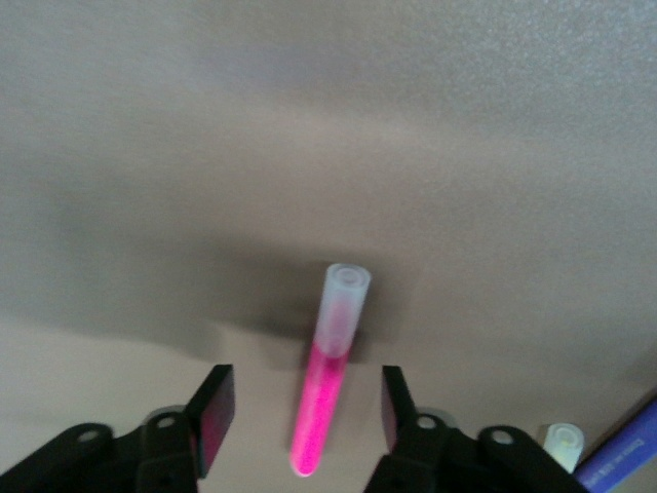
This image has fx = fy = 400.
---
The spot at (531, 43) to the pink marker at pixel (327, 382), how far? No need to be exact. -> 14 centimetres
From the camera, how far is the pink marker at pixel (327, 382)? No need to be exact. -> 17 centimetres
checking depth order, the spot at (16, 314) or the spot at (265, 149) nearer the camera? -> The spot at (265, 149)
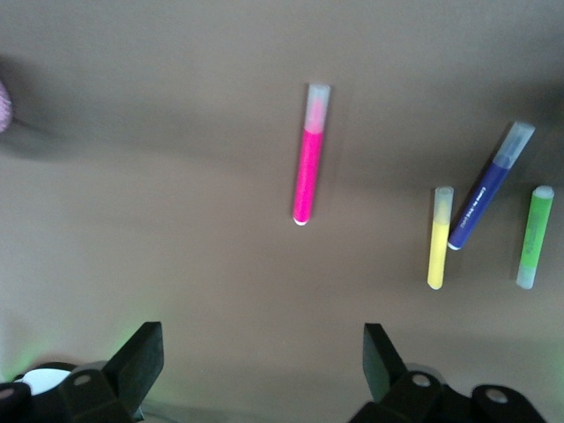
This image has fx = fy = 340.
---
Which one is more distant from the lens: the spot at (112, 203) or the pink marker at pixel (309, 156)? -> The spot at (112, 203)
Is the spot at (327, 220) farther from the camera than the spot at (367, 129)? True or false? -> True
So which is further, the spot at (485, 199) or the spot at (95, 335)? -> The spot at (95, 335)
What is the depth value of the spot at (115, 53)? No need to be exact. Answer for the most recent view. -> 25 centimetres
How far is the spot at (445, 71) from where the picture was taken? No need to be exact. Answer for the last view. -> 25 centimetres
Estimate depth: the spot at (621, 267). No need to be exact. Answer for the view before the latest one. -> 14 centimetres
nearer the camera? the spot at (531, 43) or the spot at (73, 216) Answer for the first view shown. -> The spot at (531, 43)
